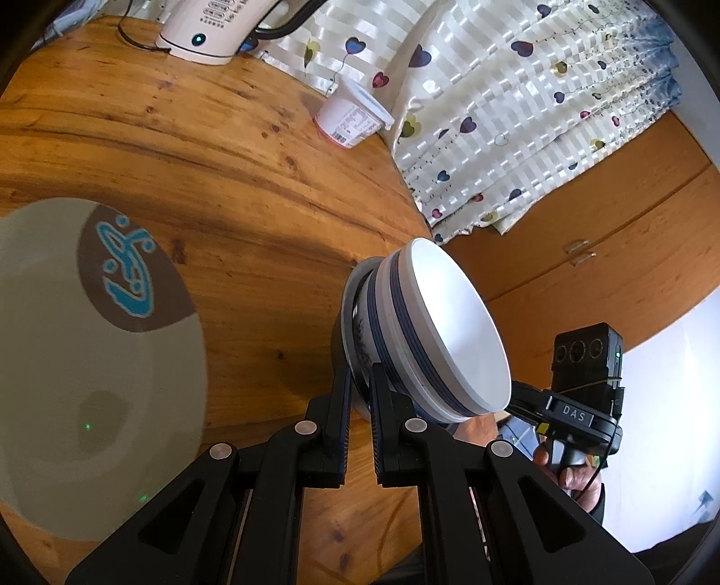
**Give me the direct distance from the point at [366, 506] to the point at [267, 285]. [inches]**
7.1 inches

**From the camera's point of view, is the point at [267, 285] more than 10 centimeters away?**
yes

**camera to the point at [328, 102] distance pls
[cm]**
35.3 centimeters

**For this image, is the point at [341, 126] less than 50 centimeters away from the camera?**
yes

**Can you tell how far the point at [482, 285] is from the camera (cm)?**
103.0 centimeters

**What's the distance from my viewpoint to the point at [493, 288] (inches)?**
39.3 inches

